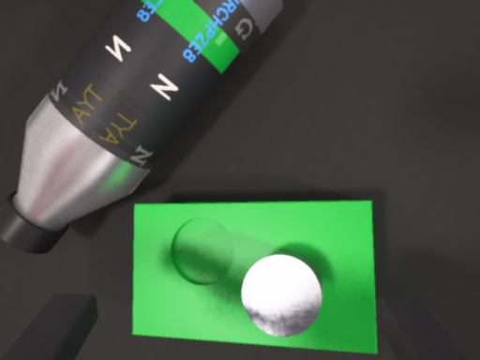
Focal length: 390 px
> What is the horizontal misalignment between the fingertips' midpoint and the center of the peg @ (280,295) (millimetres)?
11
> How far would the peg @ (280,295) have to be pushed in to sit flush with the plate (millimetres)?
16
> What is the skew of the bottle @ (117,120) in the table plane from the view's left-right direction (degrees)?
48
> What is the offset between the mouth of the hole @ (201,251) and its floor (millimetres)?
3
